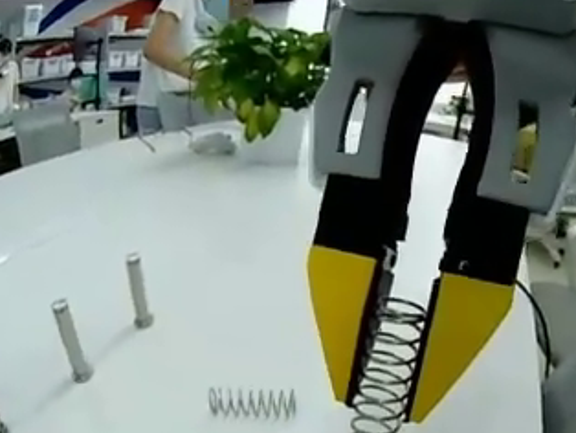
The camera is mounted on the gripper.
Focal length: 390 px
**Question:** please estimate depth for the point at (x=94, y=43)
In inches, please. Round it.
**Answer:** 150 in

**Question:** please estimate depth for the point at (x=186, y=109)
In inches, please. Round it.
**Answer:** 61 in

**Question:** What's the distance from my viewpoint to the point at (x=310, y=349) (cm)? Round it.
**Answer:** 27 cm

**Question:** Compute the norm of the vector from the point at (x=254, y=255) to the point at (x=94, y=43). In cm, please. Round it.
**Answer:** 461 cm

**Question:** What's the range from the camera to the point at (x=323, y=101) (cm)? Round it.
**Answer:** 12 cm

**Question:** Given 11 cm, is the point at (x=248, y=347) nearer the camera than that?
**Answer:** no

